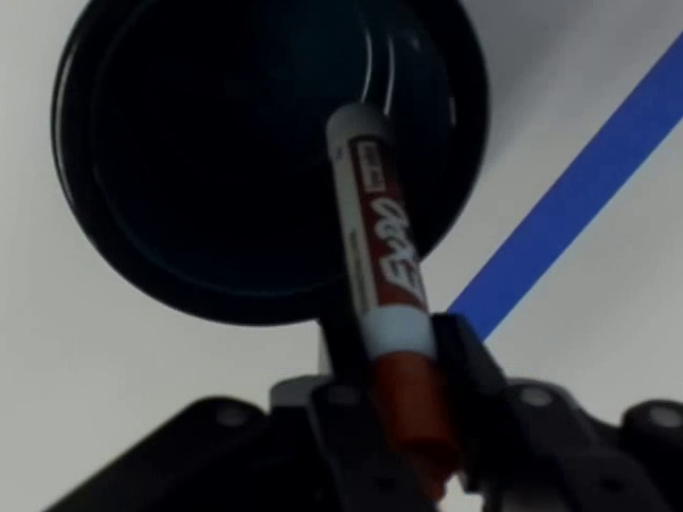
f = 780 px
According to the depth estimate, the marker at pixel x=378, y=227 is 188 mm from the camera.
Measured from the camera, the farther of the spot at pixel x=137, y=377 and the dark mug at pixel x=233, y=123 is the spot at pixel x=137, y=377.
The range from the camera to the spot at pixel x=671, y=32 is 291 mm.
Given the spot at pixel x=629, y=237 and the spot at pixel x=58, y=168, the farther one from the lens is the spot at pixel x=629, y=237.
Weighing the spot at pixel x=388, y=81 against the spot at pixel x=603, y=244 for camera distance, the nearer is the spot at pixel x=388, y=81.
